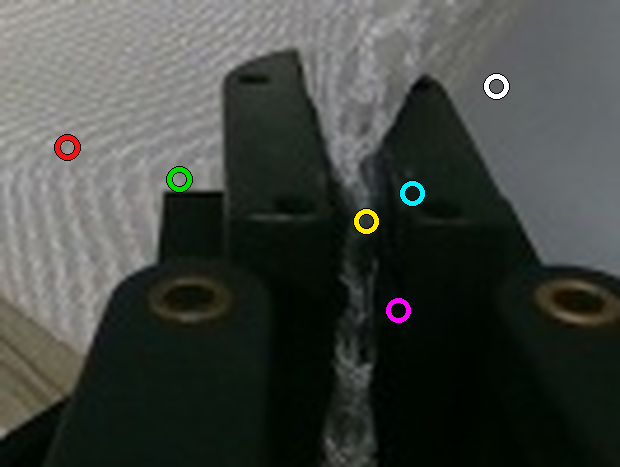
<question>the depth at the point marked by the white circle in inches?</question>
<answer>approximately 7.0 inches</answer>
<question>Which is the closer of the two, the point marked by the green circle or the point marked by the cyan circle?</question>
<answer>the point marked by the cyan circle</answer>
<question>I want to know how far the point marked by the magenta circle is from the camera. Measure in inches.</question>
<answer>approximately 3.2 inches</answer>
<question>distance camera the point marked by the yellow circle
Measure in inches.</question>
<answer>approximately 3.7 inches</answer>
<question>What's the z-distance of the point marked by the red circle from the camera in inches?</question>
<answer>approximately 7.3 inches</answer>
